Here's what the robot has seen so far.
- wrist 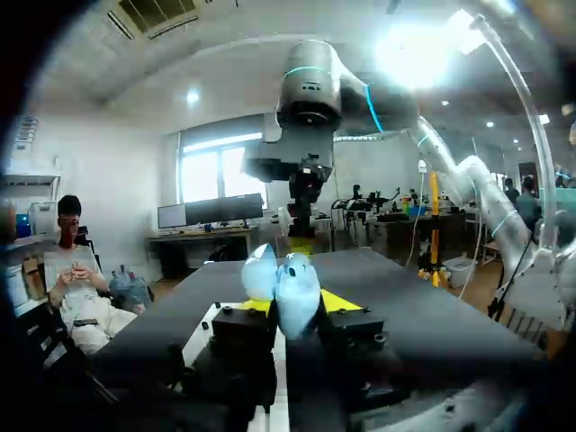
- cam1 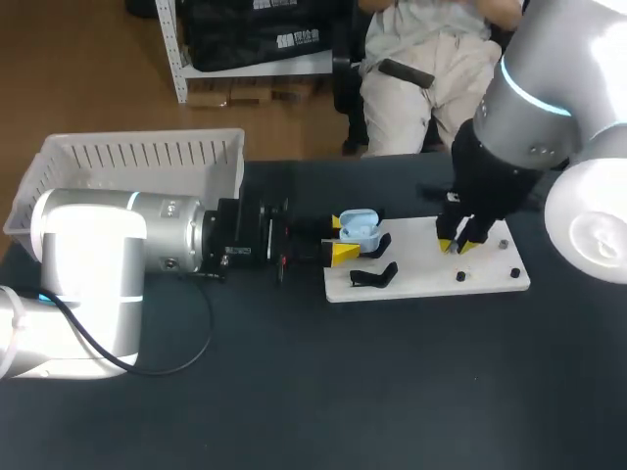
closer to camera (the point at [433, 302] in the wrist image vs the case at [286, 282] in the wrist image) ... the case at [286, 282] in the wrist image
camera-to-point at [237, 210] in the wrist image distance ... 246 centimeters
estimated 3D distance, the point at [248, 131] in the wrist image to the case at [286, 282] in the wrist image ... 306 centimeters
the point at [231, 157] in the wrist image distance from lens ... 279 centimeters
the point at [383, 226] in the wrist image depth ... 148 centimeters
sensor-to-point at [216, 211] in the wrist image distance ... 243 centimeters
